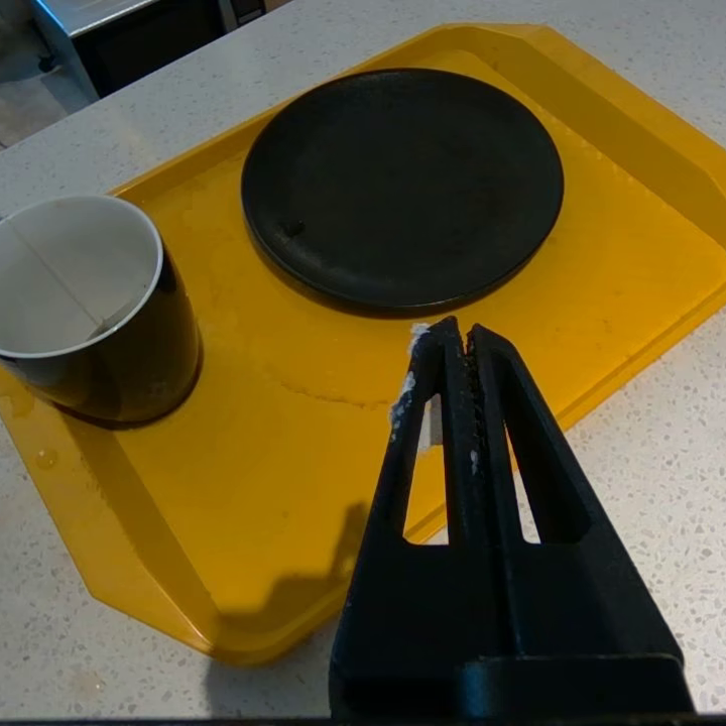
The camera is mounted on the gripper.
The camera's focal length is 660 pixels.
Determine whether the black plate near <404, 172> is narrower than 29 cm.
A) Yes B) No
A) Yes

